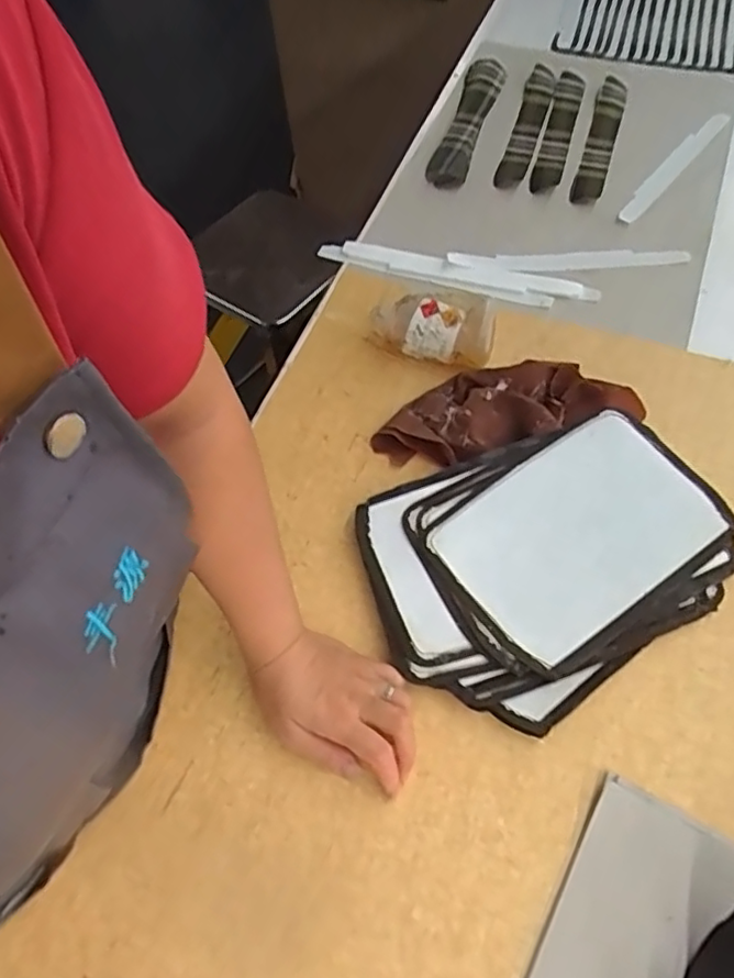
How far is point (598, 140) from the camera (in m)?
0.853
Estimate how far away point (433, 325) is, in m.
0.632
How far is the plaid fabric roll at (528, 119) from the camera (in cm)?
87.3
